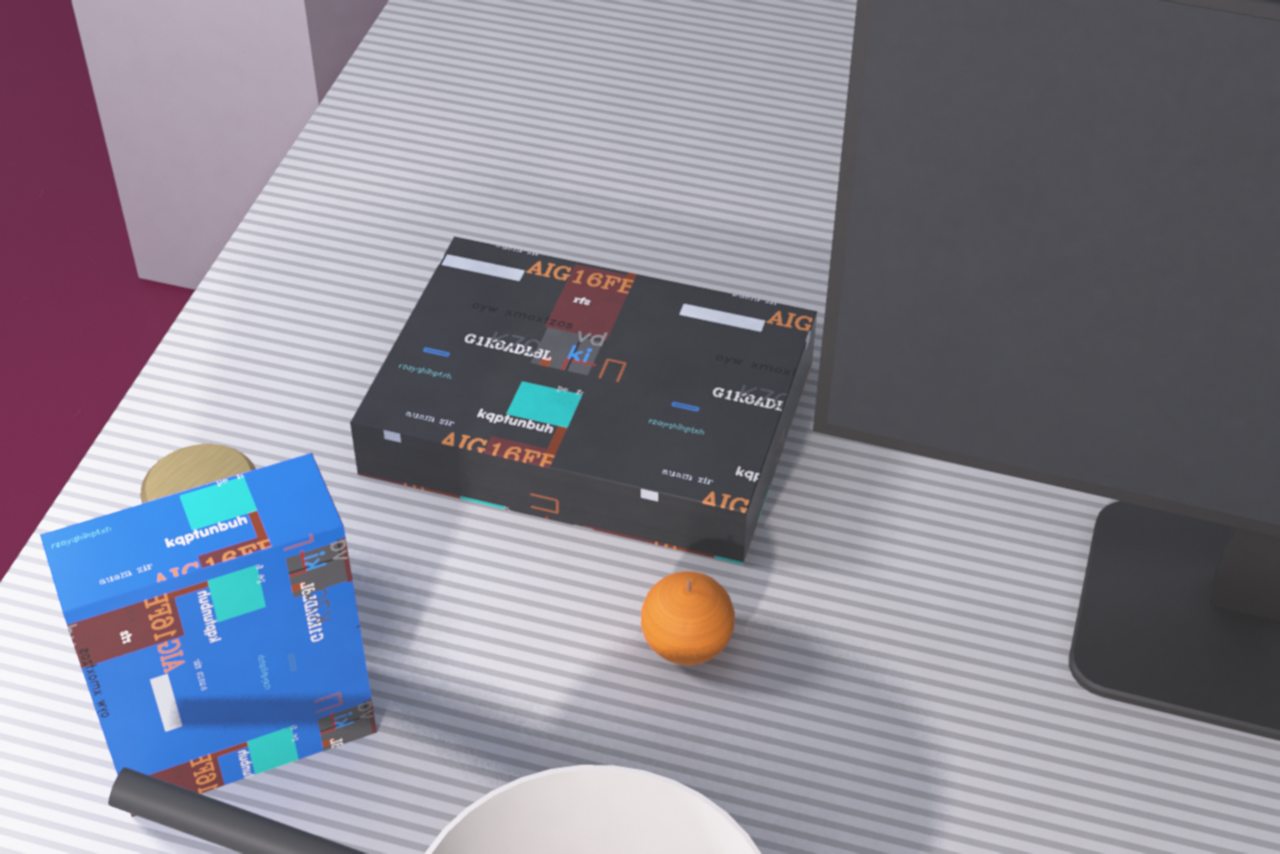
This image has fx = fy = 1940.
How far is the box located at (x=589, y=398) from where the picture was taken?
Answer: Its depth is about 1.35 m.
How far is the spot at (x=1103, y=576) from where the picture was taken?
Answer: Its depth is about 1.30 m.
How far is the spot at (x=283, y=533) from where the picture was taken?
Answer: Its depth is about 1.07 m.
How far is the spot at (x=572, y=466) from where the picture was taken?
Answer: Its depth is about 1.31 m.
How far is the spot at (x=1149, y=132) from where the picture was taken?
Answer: Its depth is about 1.03 m.
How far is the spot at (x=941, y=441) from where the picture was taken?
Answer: Its depth is about 1.24 m.
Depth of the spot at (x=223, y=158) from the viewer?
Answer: Around 2.41 m.
